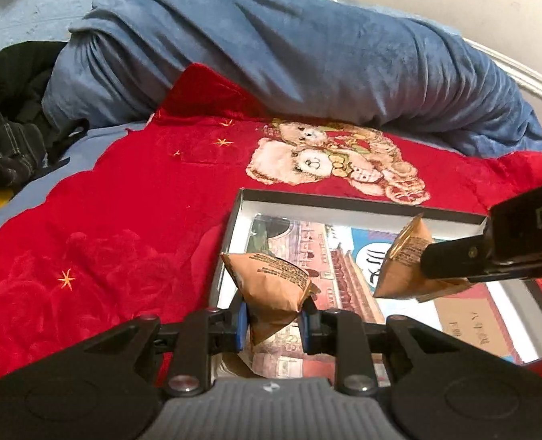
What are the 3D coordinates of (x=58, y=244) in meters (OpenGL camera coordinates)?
(-0.209, -0.023, -0.240)

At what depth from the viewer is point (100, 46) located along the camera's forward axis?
1.410ft

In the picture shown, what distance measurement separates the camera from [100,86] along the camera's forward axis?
1.556ft

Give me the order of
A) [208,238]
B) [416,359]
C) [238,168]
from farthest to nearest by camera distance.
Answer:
[238,168] > [208,238] > [416,359]

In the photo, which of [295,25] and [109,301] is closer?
[109,301]

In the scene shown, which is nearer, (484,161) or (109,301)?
(109,301)

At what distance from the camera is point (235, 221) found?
0.282 meters

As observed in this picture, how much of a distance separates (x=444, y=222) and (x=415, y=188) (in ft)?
0.384

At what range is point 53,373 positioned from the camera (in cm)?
5.2

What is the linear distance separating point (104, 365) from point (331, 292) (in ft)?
0.692

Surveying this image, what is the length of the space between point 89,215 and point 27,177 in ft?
0.672

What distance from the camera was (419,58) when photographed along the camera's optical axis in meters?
0.496

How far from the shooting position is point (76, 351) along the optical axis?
0.208 ft

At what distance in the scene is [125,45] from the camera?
17.13 inches

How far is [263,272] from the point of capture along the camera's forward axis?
0.449 feet

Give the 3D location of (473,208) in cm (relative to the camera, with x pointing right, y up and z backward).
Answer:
(33.0, 2.0, -40.7)

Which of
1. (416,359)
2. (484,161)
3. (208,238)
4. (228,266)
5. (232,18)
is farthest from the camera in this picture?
(484,161)

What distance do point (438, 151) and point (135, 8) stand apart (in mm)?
706

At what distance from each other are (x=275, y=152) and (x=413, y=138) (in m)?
0.395

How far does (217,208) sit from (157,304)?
0.143 metres

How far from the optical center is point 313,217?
0.322 meters

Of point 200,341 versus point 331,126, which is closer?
point 200,341

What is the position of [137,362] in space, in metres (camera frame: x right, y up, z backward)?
(-0.035, -0.037, -0.066)
